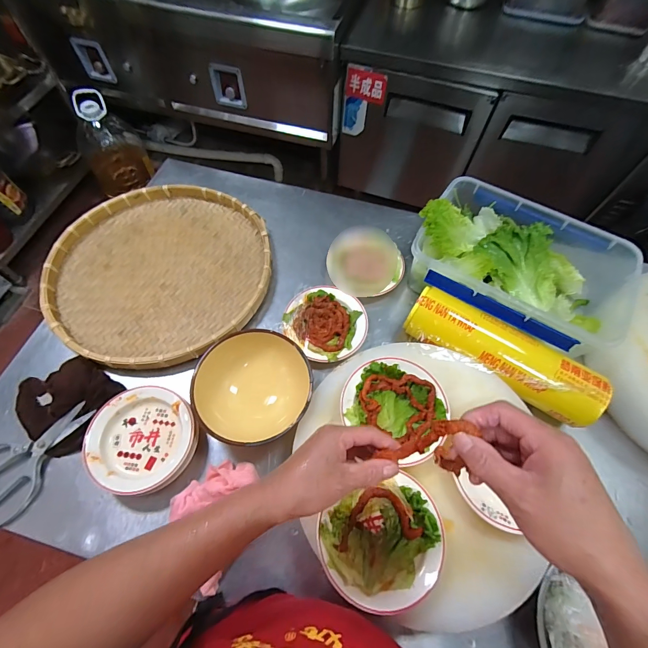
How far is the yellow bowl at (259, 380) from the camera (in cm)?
57.1
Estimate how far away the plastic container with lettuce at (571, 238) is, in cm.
67.8
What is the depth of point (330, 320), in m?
0.65
